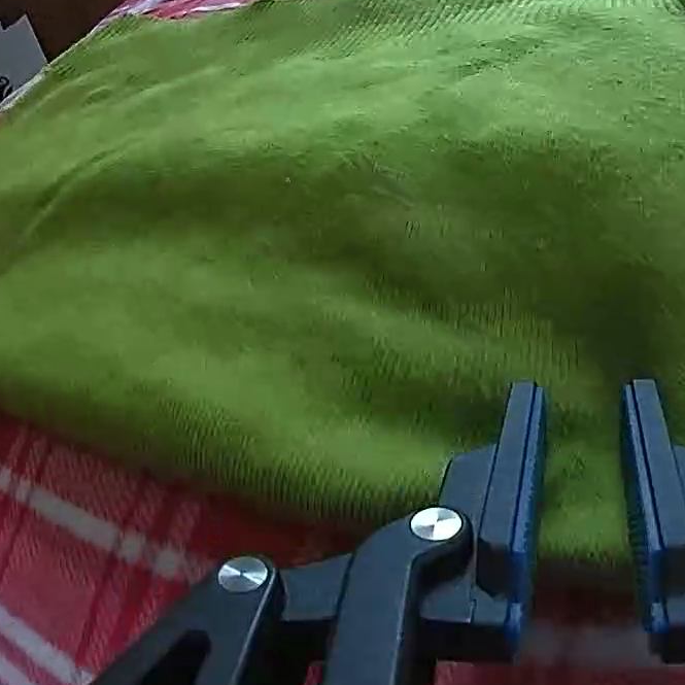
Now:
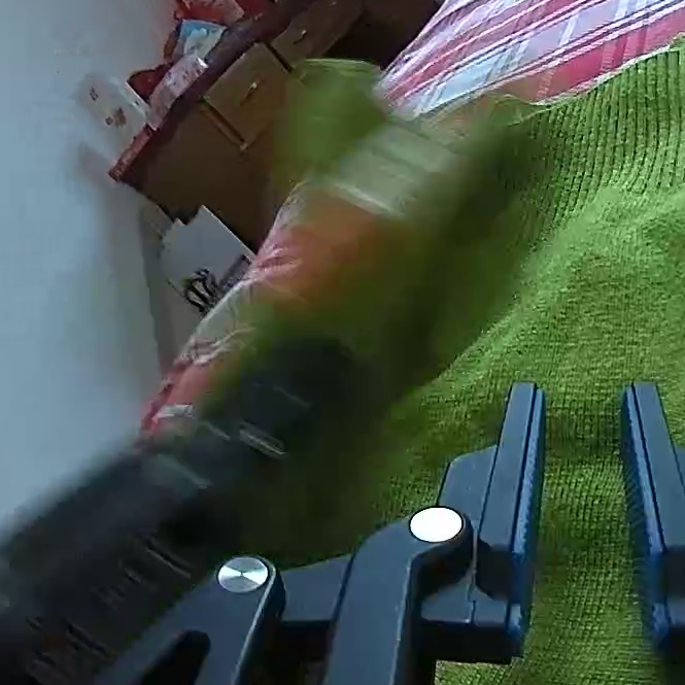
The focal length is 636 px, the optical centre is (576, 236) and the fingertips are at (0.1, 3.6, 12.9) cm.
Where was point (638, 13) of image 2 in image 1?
out of view
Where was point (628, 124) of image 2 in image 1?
[341, 18]
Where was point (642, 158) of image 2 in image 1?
[335, 40]
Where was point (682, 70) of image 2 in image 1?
out of view
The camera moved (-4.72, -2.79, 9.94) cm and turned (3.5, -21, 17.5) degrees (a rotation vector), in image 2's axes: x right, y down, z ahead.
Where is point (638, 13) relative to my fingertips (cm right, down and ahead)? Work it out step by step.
Same point in image 1: out of view, so can't triangulate
Depth by eye: about 33.3 cm
Right of the camera: about 3.4 cm
Down from the camera: about -12.2 cm
Offset = (right, down, depth) - fingertips = (3.4, -12.2, 33.3) - (0.1, 3.6, 12.9) = (3.3, -15.8, 20.4) cm
Between the fingers? no
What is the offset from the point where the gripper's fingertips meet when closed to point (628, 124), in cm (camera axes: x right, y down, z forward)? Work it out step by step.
Same point in image 1: (341, 18)
Lens distortion: too large to triangulate
Depth by eye: about 21.6 cm
Right of the camera = (x - centre x) * depth / focal length = (628 - 576) * 21.6 / 636 = 1.8 cm
Down from the camera = (y - centre y) * depth / focal length = (124 - 236) * 21.6 / 636 = -3.8 cm
Offset = (right, down, depth) - fingertips = (1.8, -3.8, 21.6) - (0.1, 3.6, 12.9) = (1.7, -7.4, 8.7) cm
Between the fingers? no
